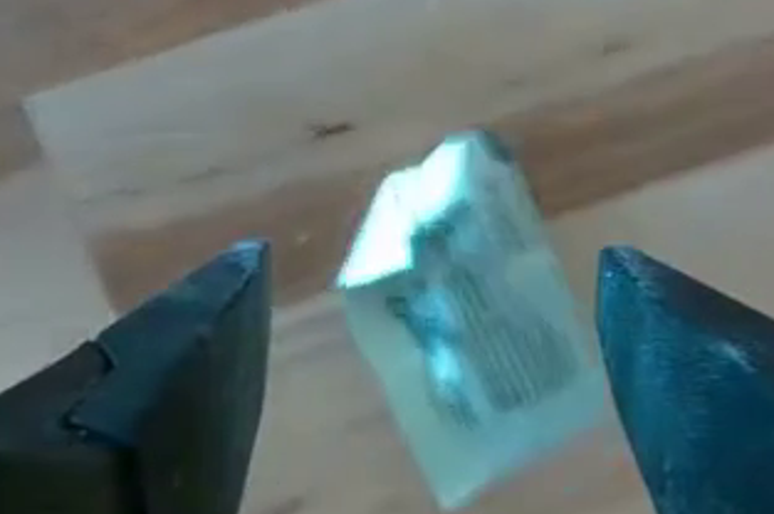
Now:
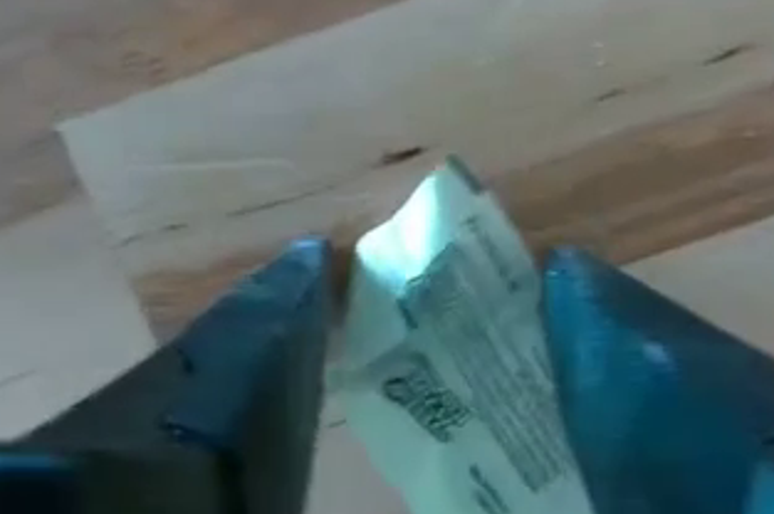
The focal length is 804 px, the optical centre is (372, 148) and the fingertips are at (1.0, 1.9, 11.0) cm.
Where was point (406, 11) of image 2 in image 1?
[340, 3]
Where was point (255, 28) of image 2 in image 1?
[207, 15]
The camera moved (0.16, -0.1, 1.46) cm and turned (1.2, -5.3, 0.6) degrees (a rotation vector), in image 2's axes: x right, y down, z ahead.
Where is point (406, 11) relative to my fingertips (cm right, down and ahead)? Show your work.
Same point in image 1: (340, 3)
Lens distortion: small, but the point shifts too little to triangulate reliably
Depth by eye ≈ 9.7 cm
Right of the camera = (x - centre x) · depth / focal length = (406 - 372) · 9.7 / 804 = 0.4 cm
Down from the camera = (y - centre y) · depth / focal length = (11 - 148) · 9.7 / 804 = -1.7 cm
Offset = (right, down, depth) - fingertips = (0.4, -1.7, 9.7) - (1.0, 1.9, 11.0) = (-0.6, -3.6, -1.3) cm
Would the fingertips close on that exact spot? no
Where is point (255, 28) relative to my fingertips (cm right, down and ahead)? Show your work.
Same point in image 1: (207, 15)
Lens distortion: small
With the camera's turn undone = (207, 15) rotated by (-1.2, 5.3, -0.6) degrees = (282, 35)
Parallax in x = 282 - 255 = 27 px
Pixels from centre = 282 - 372 = -90 px
Depth = (focal length · move right - pixels from centre · move ahead) / parallax = (804 · 0.16 - (-90) · 1.46) / 27 = (128.64 - (-131.4)) / 27 = 260.04 / 27 = 9.6 cm
Right of the camera = (x - centre x) · depth / focal length = (255 - 372) · 9.6 / 804 = -1.4 cm
Down from the camera = (y - centre y) · depth / focal length = (28 - 148) · 9.6 / 804 = -1.4 cm
Offset = (right, down, depth) - fingertips = (-1.4, -1.4, 9.6) - (1.0, 1.9, 11.0) = (-2.4, -3.3, -1.4) cm
Would the fingertips close on that exact spot? no
